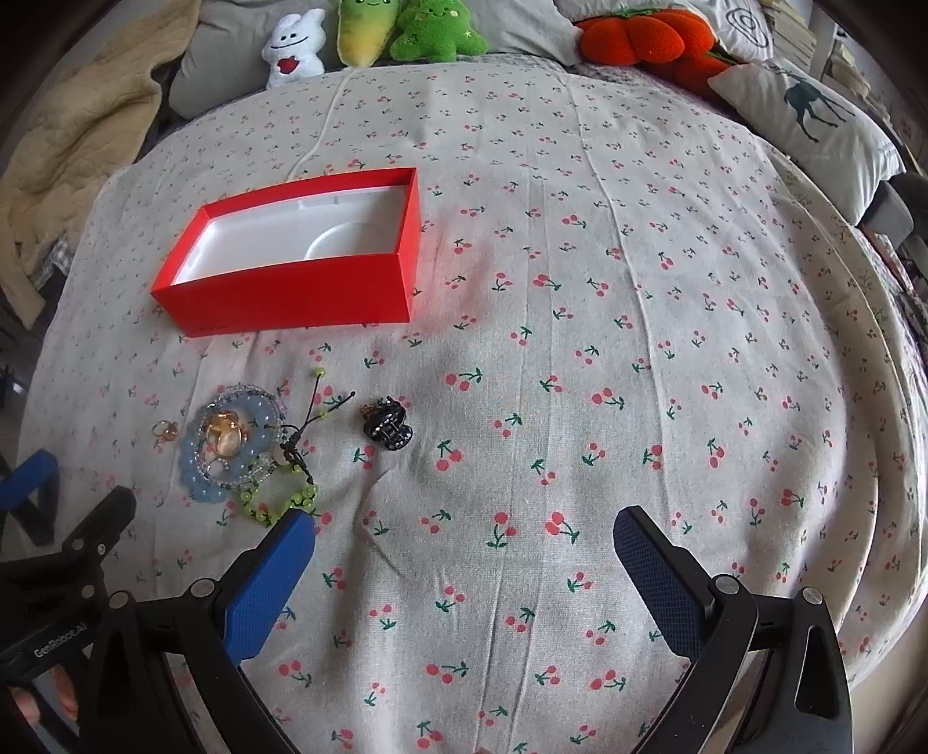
Write the position of the black hair clip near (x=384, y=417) relative to the camera as x, y, z, in cm, using the axes x right, y down, z forward. Answer: (-4.1, 0.4, 17.6)
